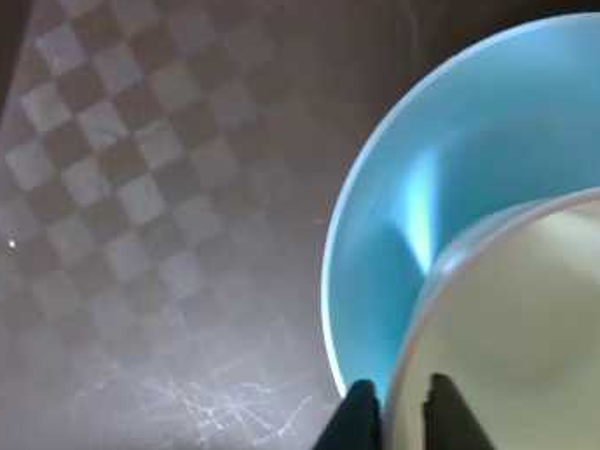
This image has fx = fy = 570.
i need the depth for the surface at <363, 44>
About 16.4 cm
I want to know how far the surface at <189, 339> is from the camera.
About 18.0 cm
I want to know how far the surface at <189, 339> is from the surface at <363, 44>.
About 10.3 cm
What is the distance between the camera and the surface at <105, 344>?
About 18.4 cm
